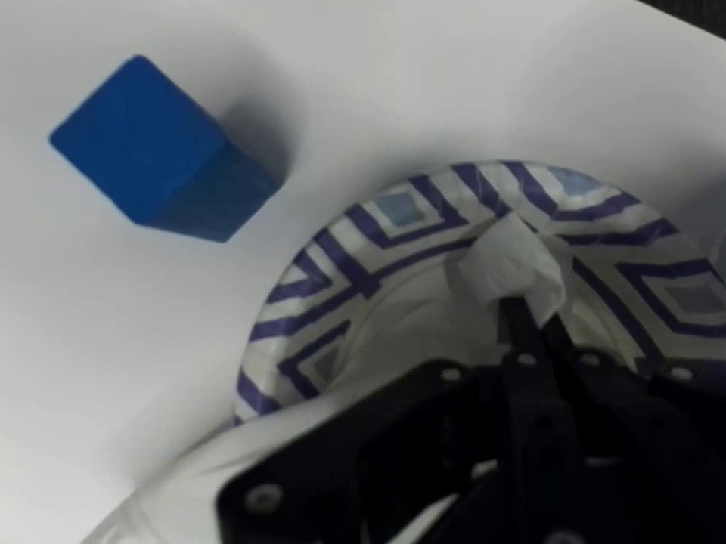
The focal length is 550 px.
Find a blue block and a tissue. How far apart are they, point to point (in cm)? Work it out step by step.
Blue block: at (153, 146), depth ≈ 12.7 cm
Tissue: at (512, 265), depth ≈ 17.0 cm
Offset across the image ≈ 9.3 cm
Depth offset = 17.0 - 12.7 = 4.3 cm
Straight-line distance = √(offset across the image² + depth offset²) = √(9.3² + 4.3²) = 10.2 cm
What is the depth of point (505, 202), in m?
0.175
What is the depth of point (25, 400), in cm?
19.2
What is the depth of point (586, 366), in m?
0.125
